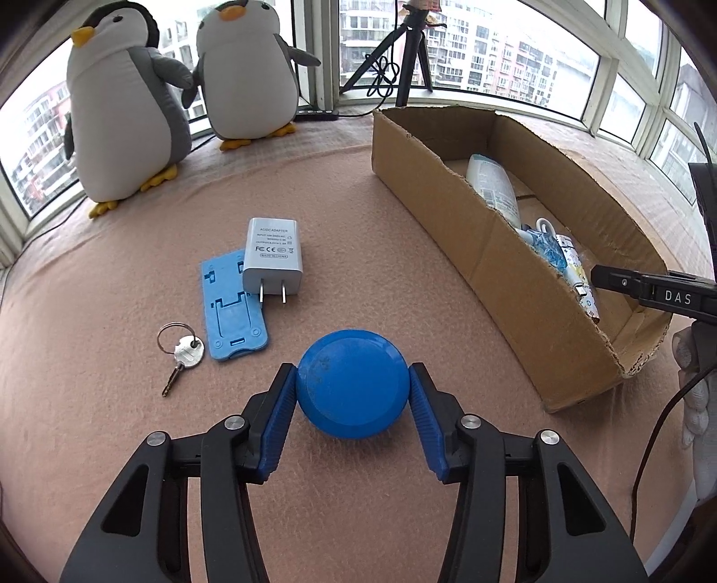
### Range to the blue plastic stand near 232,312, in centimetres? A rough figure will do.
15

### Width across the white power adapter near 272,254, please. Report lengths in centimetres. A rough figure will do.
3

### In this picture, how far from the camera is the white power adapter near 272,254, in centimetres? A rough figure will do.
15

